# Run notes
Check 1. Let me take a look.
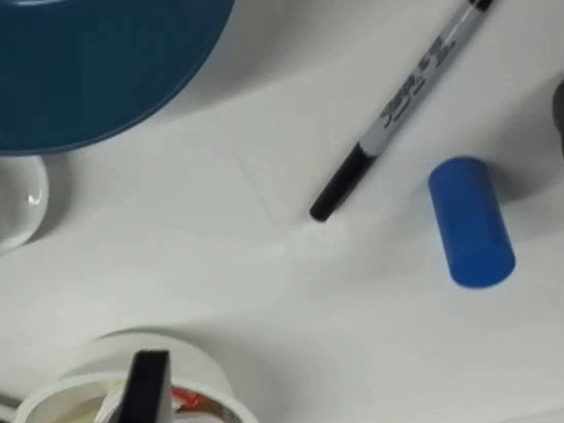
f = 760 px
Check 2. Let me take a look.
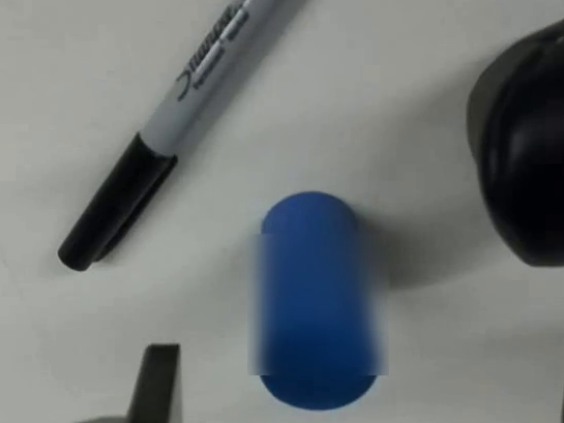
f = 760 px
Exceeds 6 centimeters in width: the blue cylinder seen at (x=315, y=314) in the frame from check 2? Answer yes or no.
no
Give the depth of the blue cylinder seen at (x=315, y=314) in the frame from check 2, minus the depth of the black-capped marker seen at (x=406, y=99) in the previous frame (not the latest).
-16.4 centimeters
